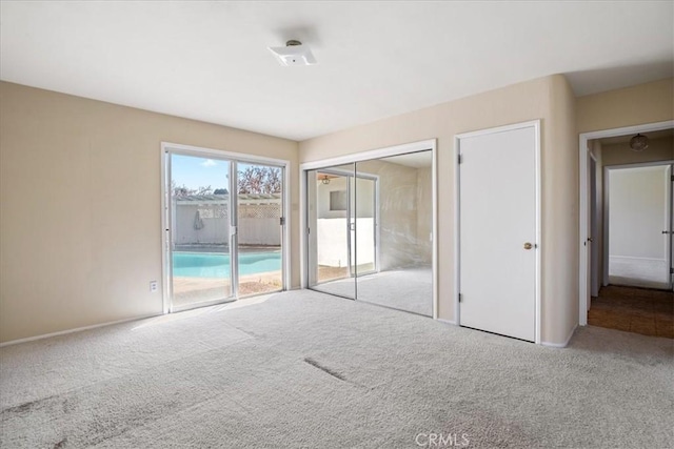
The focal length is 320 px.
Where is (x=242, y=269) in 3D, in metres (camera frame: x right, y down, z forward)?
(-1.44, 0.69, 4.89)

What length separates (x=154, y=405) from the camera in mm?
2098

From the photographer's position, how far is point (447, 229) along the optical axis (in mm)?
3703

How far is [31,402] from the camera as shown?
213 centimetres

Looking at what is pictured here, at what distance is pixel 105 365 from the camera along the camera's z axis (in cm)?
268

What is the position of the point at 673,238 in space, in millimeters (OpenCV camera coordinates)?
(5584, 227, 5312)

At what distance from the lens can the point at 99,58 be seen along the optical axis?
265 cm

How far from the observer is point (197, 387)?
2320 millimetres

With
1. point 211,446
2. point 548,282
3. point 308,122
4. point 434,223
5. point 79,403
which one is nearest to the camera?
point 211,446

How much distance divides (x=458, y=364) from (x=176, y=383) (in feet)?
7.28

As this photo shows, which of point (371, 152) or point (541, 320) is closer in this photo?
point (541, 320)

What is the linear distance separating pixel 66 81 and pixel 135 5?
5.65 ft

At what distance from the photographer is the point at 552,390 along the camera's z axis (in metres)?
2.22

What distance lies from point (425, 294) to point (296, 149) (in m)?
3.24

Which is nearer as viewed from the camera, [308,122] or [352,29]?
[352,29]

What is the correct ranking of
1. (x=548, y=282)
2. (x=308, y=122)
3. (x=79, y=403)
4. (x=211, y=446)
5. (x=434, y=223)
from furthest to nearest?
(x=308, y=122) > (x=434, y=223) > (x=548, y=282) > (x=79, y=403) > (x=211, y=446)

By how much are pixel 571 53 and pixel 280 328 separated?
372 cm

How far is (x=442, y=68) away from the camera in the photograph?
114 inches

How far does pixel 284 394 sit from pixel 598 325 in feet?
11.8

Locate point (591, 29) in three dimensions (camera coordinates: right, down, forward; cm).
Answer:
(181, -139, 228)

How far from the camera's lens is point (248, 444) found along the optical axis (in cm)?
172

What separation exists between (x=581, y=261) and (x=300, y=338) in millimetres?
3283

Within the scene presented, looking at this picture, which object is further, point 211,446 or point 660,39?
point 660,39
